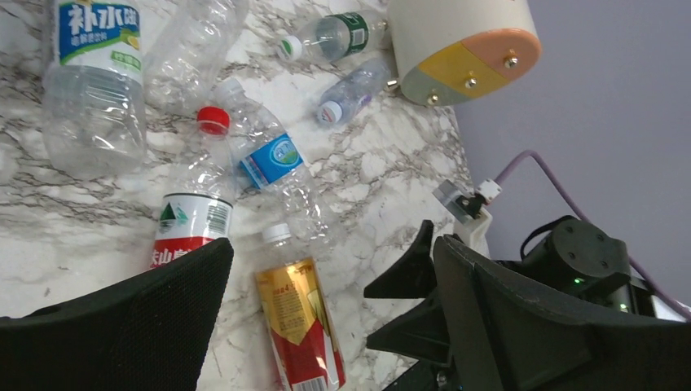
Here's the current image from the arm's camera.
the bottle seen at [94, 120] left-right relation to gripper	left
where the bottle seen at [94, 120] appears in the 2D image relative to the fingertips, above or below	above
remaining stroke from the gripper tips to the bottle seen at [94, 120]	132 mm
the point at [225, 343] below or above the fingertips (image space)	below
